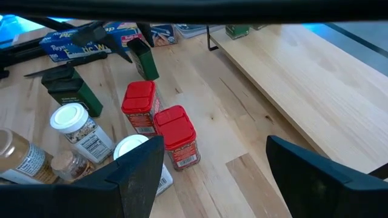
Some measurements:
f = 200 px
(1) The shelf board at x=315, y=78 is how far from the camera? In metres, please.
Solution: 0.350 metres
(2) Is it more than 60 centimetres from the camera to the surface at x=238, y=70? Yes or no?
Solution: No
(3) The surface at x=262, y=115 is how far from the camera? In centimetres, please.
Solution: 36.4 centimetres
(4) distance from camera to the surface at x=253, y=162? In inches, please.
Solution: 12.2 inches
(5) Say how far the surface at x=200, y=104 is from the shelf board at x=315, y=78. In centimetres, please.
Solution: 21.4 centimetres
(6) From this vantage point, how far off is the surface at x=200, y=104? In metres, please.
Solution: 0.394 metres
